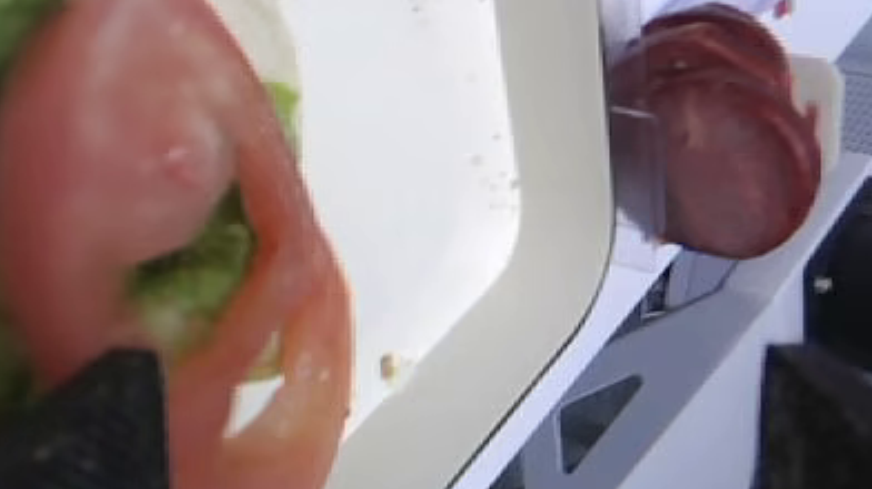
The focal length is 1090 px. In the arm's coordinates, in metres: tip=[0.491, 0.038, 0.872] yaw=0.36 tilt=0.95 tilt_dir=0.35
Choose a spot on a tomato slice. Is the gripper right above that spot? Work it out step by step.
Tomato slice: at (145, 203)
Going straight down, the gripper lands at: (166, 304)
Offset right in the picture ≈ -0.002 m
Offset up in the picture ≈ 0.016 m
Picture right, in the arm's axes = (cos(yaw), sin(yaw)) = (cos(0.36), sin(0.36)) = (0.936, 0.352)
Picture up, in the arm's axes = (-sin(yaw), cos(yaw)) = (-0.352, 0.936)
Move = offset right × picture right + offset up × picture up = -0.002 × (0.936, 0.352) + 0.016 × (-0.352, 0.936) = (-0.008, 0.014) m
Goal = tip + move = (0.491, 0.038) + (-0.008, 0.014) = (0.483, 0.052) m
Length of the move = √((-0.008)² + 0.014²) = 0.016 m
Lined up (within 0.02 m)? 0.016 < 0.02, so yes
